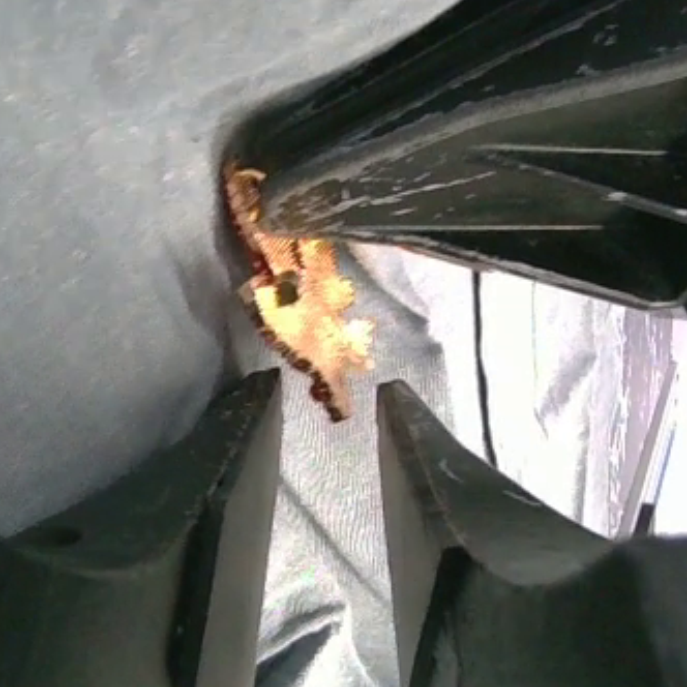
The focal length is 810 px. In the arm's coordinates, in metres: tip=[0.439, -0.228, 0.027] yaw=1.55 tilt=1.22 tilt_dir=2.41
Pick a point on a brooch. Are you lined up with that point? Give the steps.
Brooch: at (301, 307)
Spot straight below the gripper: (322, 395)
Gap right in the picture ≈ -0.006 m
Gap up in the picture ≈ 0.017 m
Picture right, in the arm's axes = (cos(yaw), sin(yaw)) = (cos(1.55), sin(1.55)) = (0.021, 1.000)
Picture up, in the arm's axes = (-sin(yaw), cos(yaw)) = (-1.000, 0.021)
Move = gap right * picture right + gap up * picture up = -0.006 * (0.021, 1.000) + 0.017 * (-1.000, 0.021) = (-0.017, -0.006) m
Goal = tip + move = (0.439, -0.228) + (-0.017, -0.006) = (0.422, -0.234) m
Distance to move = sqrt((-0.017)^2 + (-0.006)^2) = 0.018 m
Lined up (within 0.02 m)? 0.018 < 0.02, so yes
